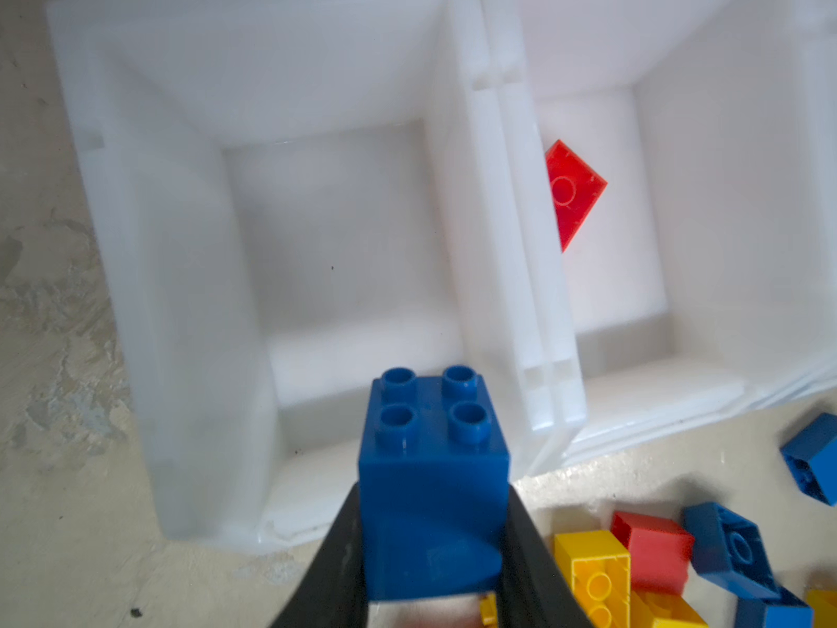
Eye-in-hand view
The way the blue brick at 730,561 must go, vertically in the frame, to land at the blue lego at 433,456 is up.
Shifting the blue brick at 730,561 onto where the red lego at 656,539 is means going, along the camera's axes, 35 millimeters to the left, 7 millimeters up and 6 millimeters forward.
Carrying the blue brick at 730,561 to the blue lego at 433,456 means a horizontal move to the left in the frame.
the depth move for the blue lego at 433,456 to reach the red lego at 656,539, relative to the camera, is farther
